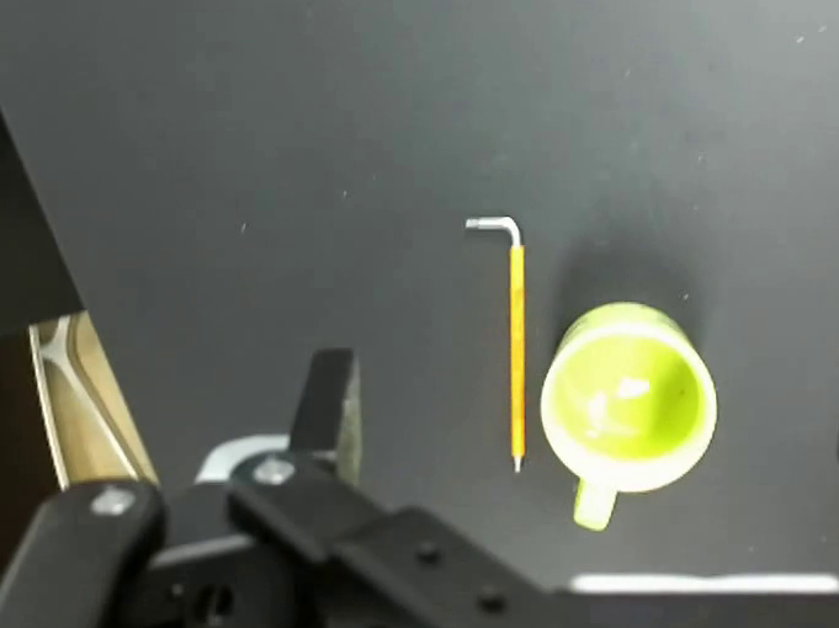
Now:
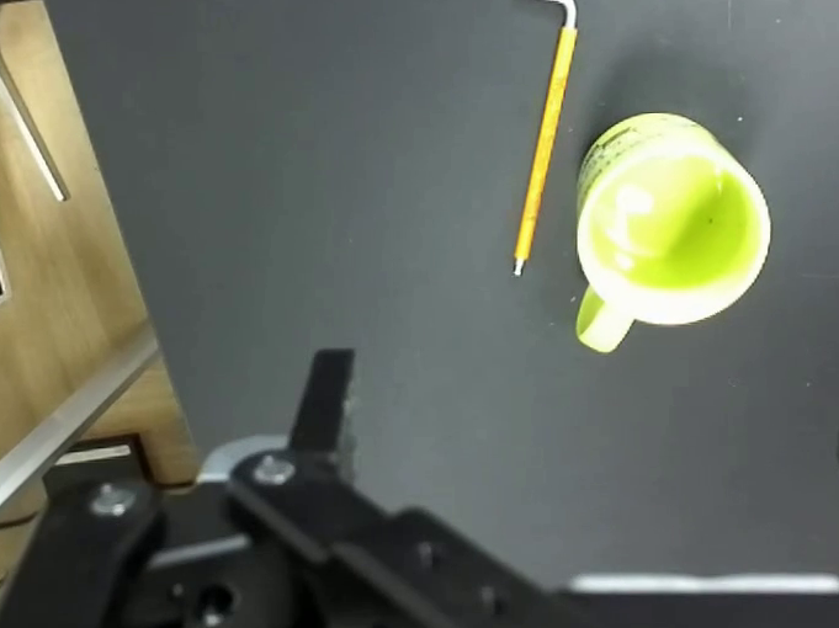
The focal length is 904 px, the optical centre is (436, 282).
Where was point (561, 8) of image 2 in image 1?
[506, 231]
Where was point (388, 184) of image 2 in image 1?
[387, 407]
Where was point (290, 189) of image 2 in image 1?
hidden
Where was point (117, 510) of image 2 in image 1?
on the gripper
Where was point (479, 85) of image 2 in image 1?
[450, 307]
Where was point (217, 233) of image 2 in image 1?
hidden
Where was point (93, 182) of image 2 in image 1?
hidden
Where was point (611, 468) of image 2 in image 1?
out of view
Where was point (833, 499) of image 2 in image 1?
out of view
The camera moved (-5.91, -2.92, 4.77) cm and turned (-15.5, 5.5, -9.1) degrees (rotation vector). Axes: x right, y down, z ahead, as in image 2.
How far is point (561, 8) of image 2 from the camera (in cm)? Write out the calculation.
Match in image 1: (506, 231)
Lens distortion: small
Without the rotation = (506, 231) rotated by (15.5, -5.5, 9.1) degrees = (448, -17)
Shift in x = 448 - 561 = -113 px
Pixels from centre = 448 - 436 = 12 px
Depth = (focal length × move right - pixels from centre × move ahead) / shift = (904 × (-5.91) - 12 × 4.77) / (-113) = (-5342.64 - 57.24) / (-113) = -5399.88 / (-113) = 47.8 cm
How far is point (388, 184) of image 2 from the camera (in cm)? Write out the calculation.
Match in image 1: (387, 407)
Lens distortion: small
Without the rotation = (387, 407) rotated by (15.5, -5.5, 9.1) degrees = (299, 145)
Shift in x = 299 - 388 = -89 px
Pixels from centre = 299 - 436 = -137 px
Depth = (focal length × move right - pixels from centre × move ahead) / shift = (904 × (-5.91) - (-137) × 4.77) / (-89) = (-5342.64 - (-653.49)) / (-89) = -4689.15 / (-89) = 52.7 cm
